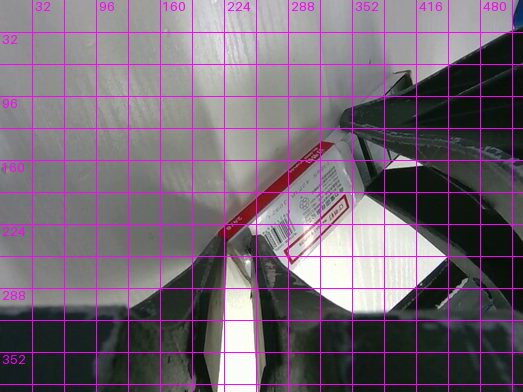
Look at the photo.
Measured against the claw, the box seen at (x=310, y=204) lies right.
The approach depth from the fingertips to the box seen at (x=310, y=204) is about 2 cm.
